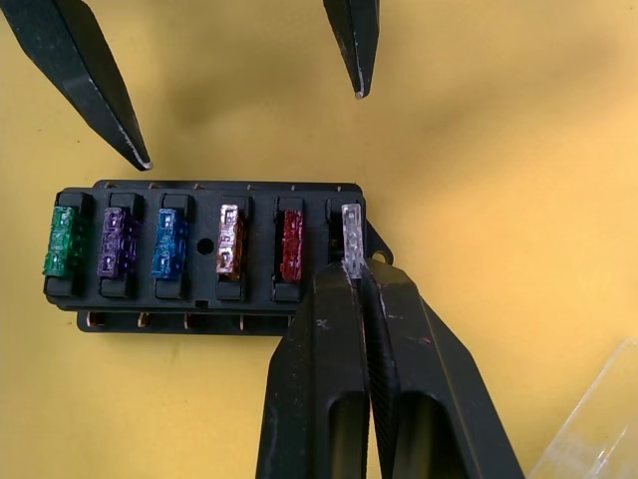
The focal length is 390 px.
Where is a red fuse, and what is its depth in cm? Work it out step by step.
Location: (293, 219)
Edge pixels: (290, 282), (293, 211)
Size in the image = sqrt((293 - 290)^2 + (282 - 211)^2) = 71 px
Physical size ≈ 2.0 cm
Depth = focal length * physical size / size in the image = 390 * 2.0 / 71 = 11.0 cm
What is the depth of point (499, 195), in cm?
14.3
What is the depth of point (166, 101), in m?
0.146
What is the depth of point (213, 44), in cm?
15.0
